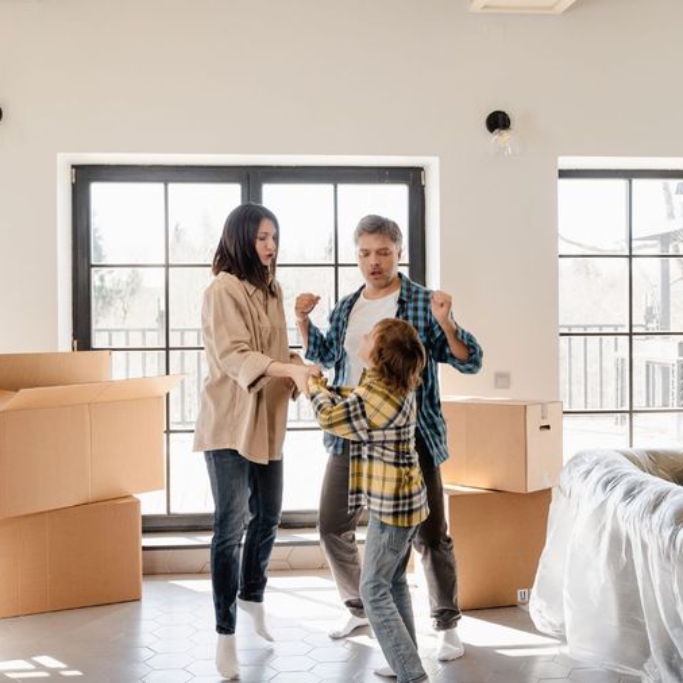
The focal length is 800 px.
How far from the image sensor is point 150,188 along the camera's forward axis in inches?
139

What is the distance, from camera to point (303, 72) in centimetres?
339

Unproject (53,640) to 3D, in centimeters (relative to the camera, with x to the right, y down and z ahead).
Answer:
(-96, 100, 269)

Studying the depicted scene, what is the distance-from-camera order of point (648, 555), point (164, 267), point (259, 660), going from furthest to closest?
1. point (164, 267)
2. point (259, 660)
3. point (648, 555)

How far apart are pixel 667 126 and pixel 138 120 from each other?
2309 mm

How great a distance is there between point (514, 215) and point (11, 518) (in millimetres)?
2357

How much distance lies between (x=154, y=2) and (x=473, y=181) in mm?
1546

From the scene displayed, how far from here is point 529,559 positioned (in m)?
3.06

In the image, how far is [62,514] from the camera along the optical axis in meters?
2.96

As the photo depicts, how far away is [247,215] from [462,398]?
121 centimetres

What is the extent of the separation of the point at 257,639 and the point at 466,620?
2.49ft

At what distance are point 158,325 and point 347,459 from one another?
135cm

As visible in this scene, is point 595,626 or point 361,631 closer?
point 595,626

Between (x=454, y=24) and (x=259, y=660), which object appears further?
(x=454, y=24)

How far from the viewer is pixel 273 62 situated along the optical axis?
3.37 metres

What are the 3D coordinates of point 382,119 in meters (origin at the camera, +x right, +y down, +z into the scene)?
(0.18, -0.95, 3.43)

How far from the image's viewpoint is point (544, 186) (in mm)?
3517

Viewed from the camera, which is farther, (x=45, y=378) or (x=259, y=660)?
(x=45, y=378)

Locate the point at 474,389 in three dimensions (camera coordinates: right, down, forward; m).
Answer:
(0.57, 0.20, 3.48)

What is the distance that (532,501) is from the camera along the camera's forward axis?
3.05m

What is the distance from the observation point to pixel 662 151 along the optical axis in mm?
3579

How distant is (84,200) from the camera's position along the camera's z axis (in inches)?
137

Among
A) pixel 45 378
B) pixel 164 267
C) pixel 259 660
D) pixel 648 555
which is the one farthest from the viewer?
pixel 164 267
